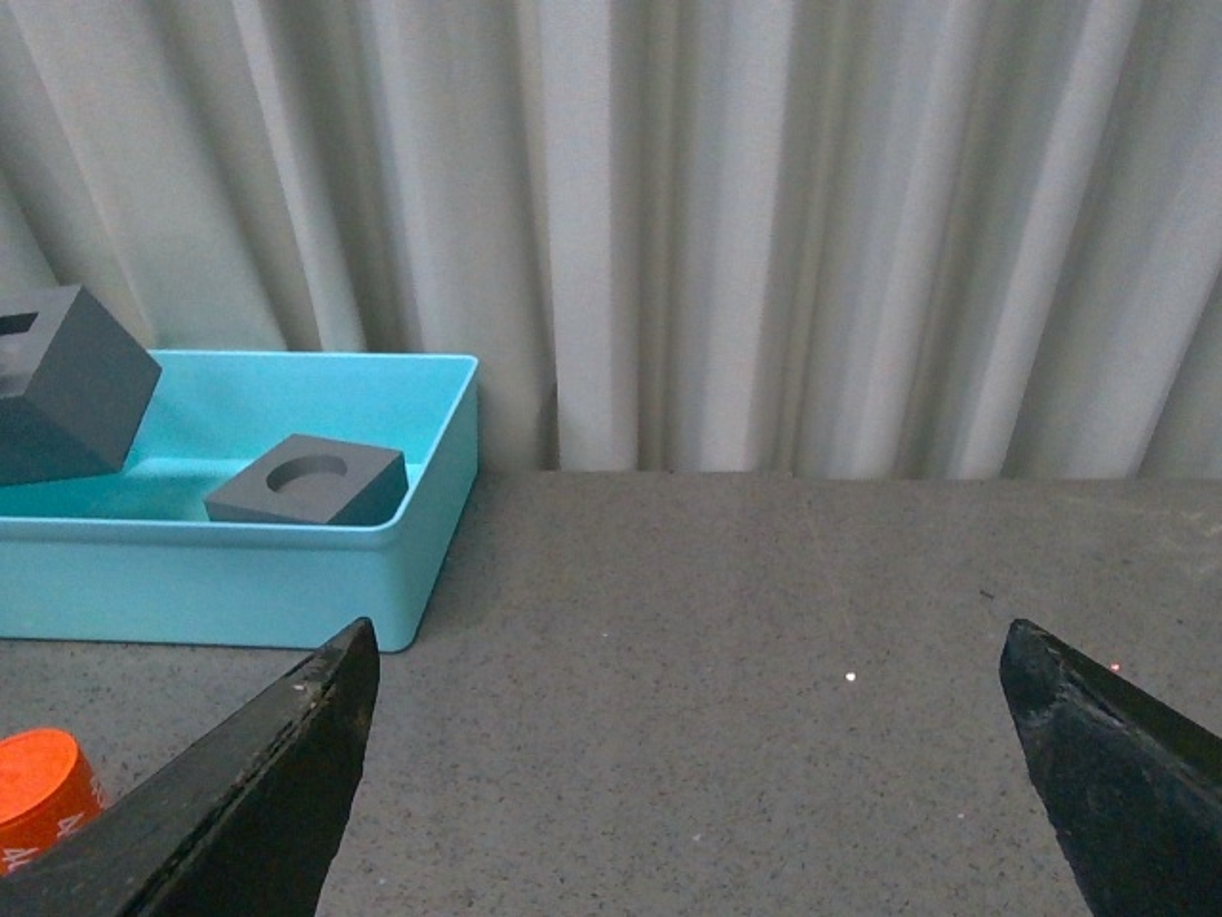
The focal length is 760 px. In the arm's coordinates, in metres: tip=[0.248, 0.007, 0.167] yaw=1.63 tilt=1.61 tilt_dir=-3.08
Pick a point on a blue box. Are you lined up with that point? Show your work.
Blue box: pixel (107, 558)
Going straight down, the gripper lands: below the image
Gap right in the image ≈ -0.299 m
Gap up in the image ≈ 0.273 m
Image right, in the arm's axes = (cos(yaw), sin(yaw)) = (cos(1.63), sin(1.63)) = (-0.059, 0.998)
Image up, in the arm's axes = (-sin(yaw), cos(yaw)) = (-0.998, -0.059)
Move = gap right × image right + gap up × image up = -0.299 × (-0.059, 0.998) + 0.273 × (-0.998, -0.059) = (-0.255, -0.315) m
New position = tip + move = (0.248, 0.007) + (-0.255, -0.315) = (-0.007, -0.308) m
Distance to move = √((-0.255)² + (-0.315)²) = 0.405 m
Lined up (within 0.02 m)? 0.405 ≥ 0.02, so no
